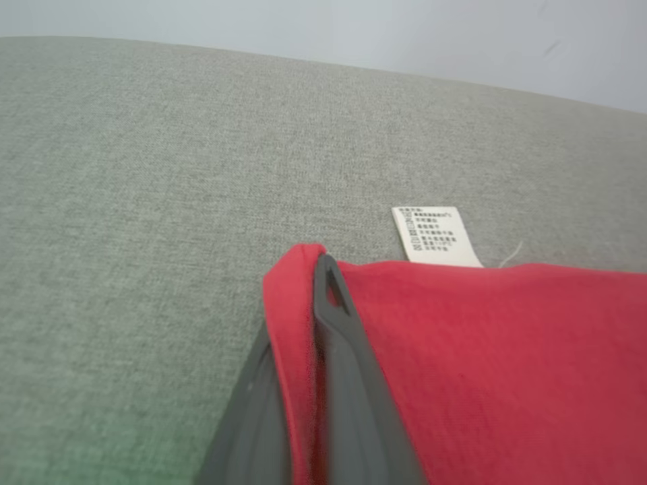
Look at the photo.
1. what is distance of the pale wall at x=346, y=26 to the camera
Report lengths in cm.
36 cm from the camera.
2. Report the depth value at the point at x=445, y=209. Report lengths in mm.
I'd estimate 138 mm.
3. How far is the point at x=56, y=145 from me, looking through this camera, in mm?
The depth is 133 mm.
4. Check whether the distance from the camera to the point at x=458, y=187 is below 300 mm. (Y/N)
Y.
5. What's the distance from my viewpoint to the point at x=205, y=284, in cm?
It's 10 cm away.
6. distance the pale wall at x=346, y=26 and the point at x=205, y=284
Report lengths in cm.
approx 36 cm
